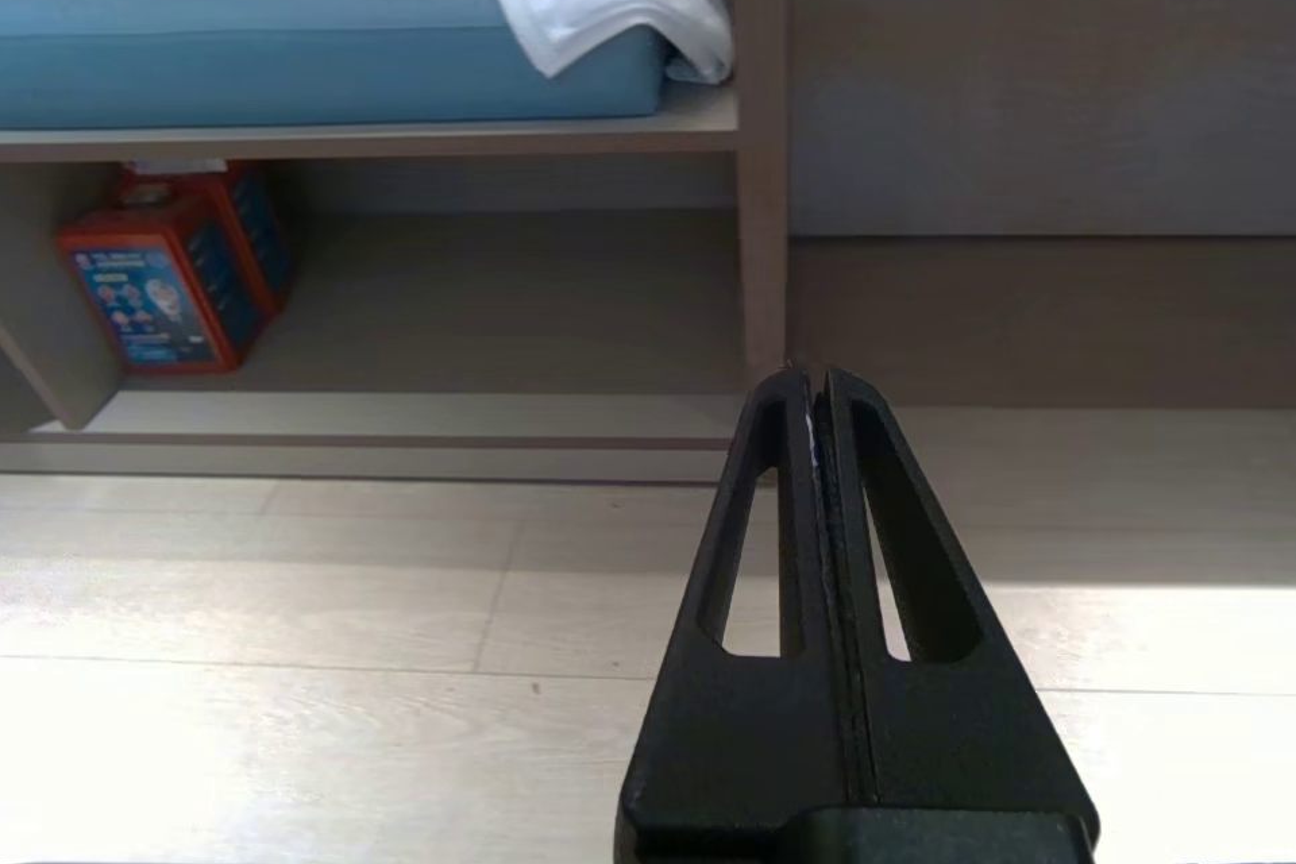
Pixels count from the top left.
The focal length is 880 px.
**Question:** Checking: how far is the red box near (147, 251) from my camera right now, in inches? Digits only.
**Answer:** 37.9

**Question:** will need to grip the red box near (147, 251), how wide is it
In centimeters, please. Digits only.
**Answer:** 16.9

